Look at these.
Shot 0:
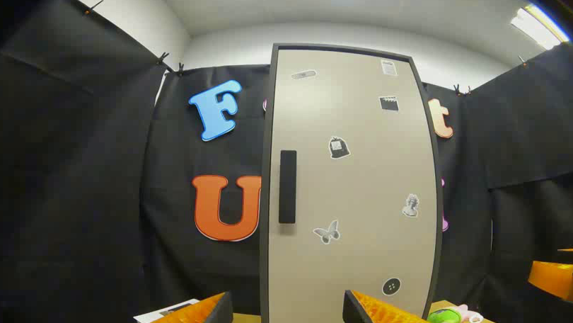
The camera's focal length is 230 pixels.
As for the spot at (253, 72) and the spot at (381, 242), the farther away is the spot at (253, 72).
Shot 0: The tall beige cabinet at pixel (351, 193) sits 16.0 inches from the camera.
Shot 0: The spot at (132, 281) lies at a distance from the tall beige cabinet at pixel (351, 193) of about 37.0 inches.
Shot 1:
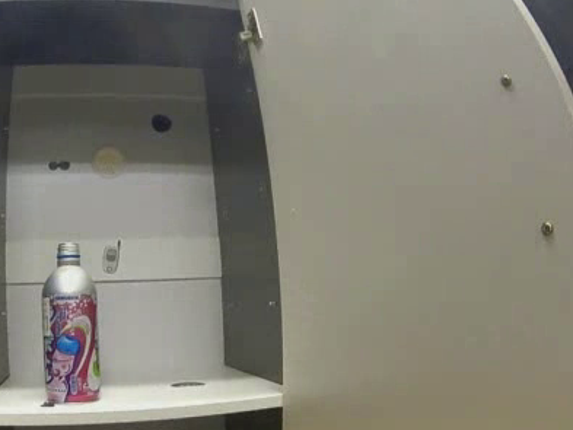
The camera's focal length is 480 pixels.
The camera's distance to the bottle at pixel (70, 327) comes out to 16.7 inches.
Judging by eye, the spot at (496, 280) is 10.9 inches from the camera.
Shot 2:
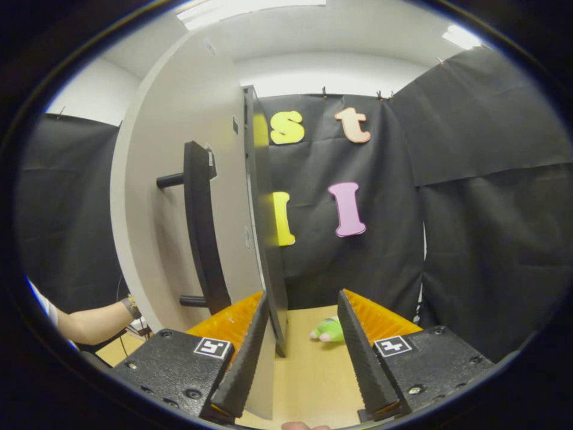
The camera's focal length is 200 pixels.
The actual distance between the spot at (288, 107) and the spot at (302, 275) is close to 43.0 inches.
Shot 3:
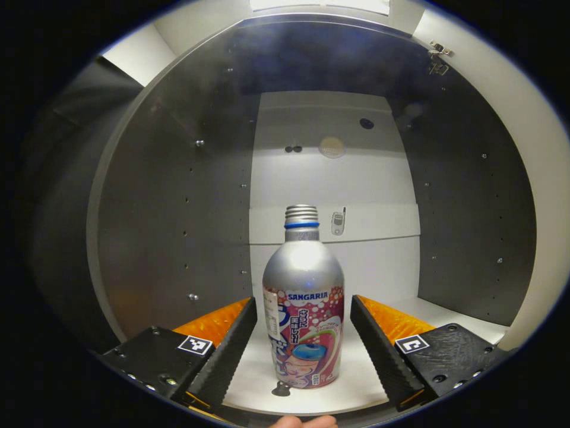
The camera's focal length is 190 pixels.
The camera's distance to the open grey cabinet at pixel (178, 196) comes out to 5.4 inches.
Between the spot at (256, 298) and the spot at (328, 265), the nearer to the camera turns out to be the spot at (328, 265).
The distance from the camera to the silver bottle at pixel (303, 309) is 4.1 inches.
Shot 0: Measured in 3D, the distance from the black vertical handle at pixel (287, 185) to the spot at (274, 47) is 16.2 inches.
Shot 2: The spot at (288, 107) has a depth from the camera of 38.6 inches.
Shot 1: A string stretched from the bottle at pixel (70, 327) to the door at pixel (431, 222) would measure 14.1 inches.
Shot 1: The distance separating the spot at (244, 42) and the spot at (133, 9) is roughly 6.2 inches.
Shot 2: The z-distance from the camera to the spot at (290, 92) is 39.0 inches.
